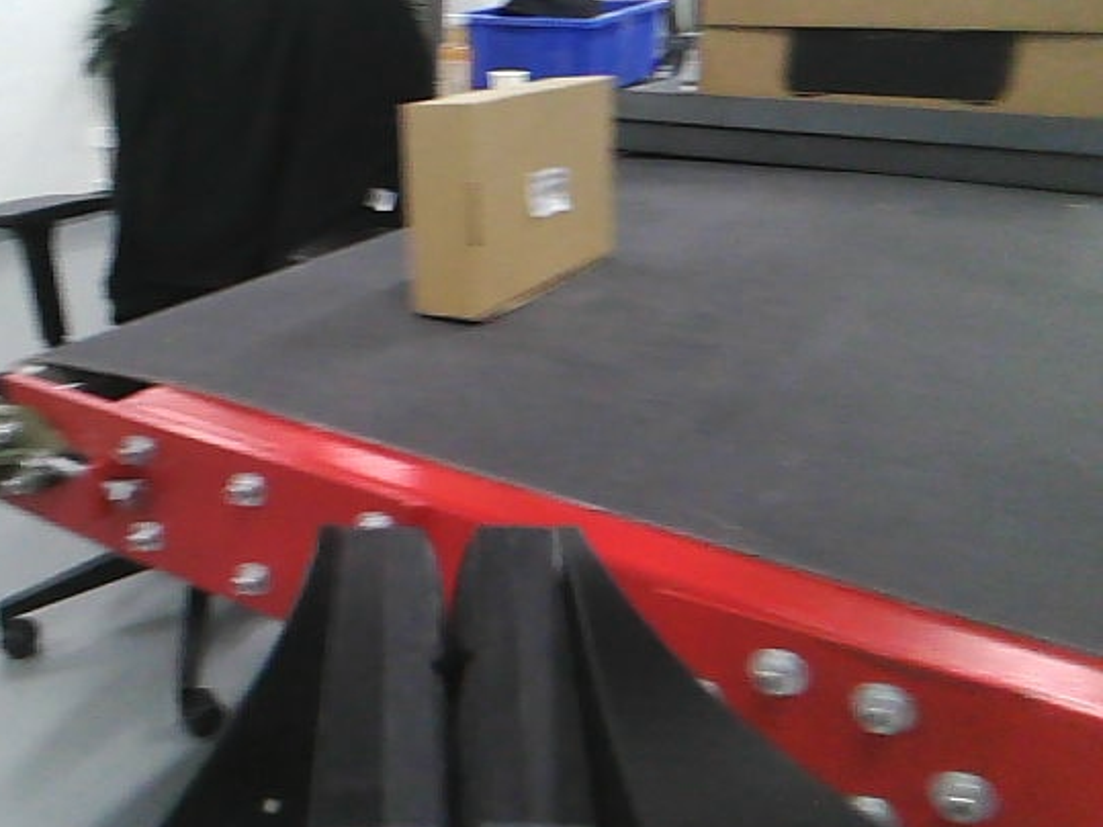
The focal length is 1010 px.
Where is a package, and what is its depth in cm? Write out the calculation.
Location: (512, 195)
Edge pixels: (508, 87), (515, 308)
Apparent size = sqrt((515 - 508)^2 + (308 - 87)^2) = 221 px
True size: about 15.6 cm
Distance from the camera = focal length * true size / apparent size = 1010 * 15.6 / 221 = 71.3 cm
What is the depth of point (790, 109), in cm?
124.2
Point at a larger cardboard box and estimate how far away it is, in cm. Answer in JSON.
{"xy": [897, 1], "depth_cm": 128.7}
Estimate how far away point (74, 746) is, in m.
1.520
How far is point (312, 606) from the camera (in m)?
0.101
